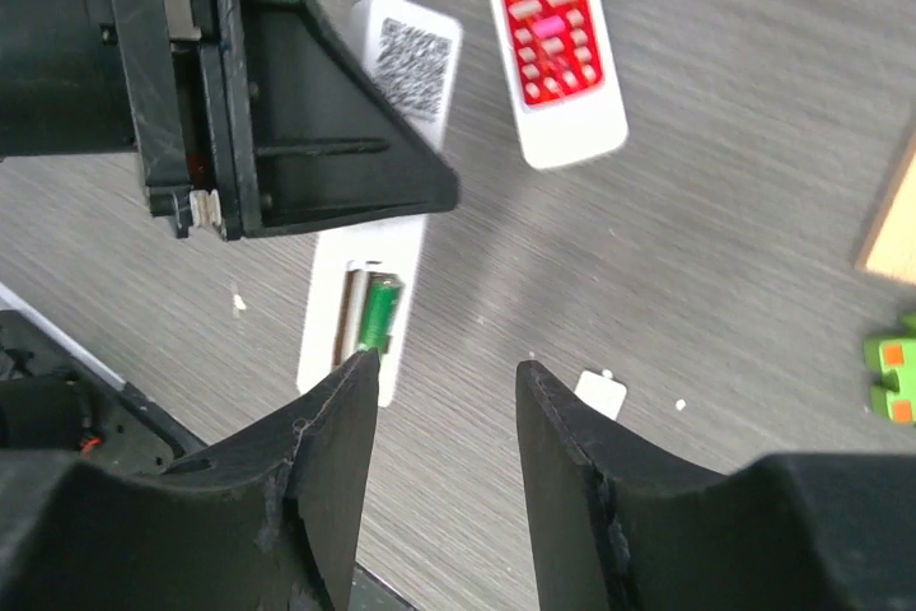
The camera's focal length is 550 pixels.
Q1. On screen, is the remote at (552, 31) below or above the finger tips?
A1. above

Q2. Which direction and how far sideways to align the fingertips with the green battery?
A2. left 24 mm

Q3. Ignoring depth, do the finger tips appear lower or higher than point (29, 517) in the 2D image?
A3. higher

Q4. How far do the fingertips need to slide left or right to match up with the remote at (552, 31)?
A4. right 52 mm

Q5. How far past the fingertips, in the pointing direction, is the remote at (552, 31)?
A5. 204 mm

